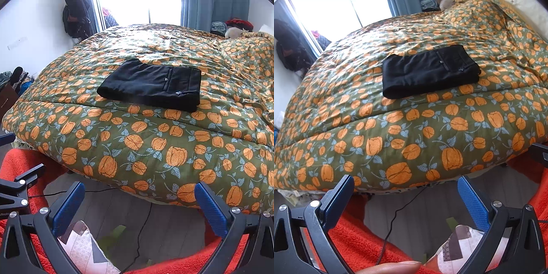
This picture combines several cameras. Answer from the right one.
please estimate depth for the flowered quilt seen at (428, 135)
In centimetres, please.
The flowered quilt seen at (428, 135) appears at a camera distance of 29.7cm.
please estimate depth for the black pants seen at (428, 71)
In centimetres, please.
The black pants seen at (428, 71) appears at a camera distance of 37.7cm.
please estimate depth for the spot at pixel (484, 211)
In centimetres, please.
The spot at pixel (484, 211) appears at a camera distance of 6.2cm.
